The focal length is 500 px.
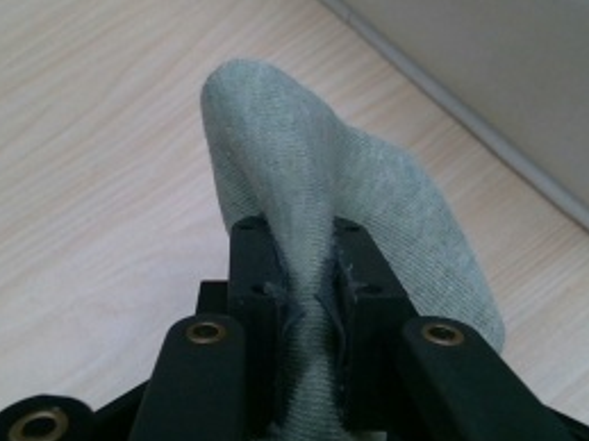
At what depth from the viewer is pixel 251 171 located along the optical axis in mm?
113

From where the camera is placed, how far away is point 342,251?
96 millimetres

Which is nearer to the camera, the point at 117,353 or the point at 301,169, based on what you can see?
the point at 301,169

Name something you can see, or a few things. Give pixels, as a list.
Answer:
- grey-green sock [339,187]

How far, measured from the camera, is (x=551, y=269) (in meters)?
0.221

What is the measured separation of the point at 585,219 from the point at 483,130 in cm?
5.9

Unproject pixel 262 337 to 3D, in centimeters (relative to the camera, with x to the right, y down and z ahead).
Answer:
(-0.5, 1.9, 8.0)

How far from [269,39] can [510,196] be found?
0.508 ft

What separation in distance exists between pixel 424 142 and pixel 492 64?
0.160 feet

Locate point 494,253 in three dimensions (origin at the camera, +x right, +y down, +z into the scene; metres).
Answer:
(0.088, 0.015, 0.226)

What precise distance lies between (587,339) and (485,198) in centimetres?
7.2

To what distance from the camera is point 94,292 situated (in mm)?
228

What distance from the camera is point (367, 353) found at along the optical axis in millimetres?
80

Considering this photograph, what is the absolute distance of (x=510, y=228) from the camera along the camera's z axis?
0.230m

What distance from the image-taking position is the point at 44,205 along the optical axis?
249 millimetres

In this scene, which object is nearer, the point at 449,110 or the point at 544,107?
the point at 544,107

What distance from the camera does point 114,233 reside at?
0.789 feet
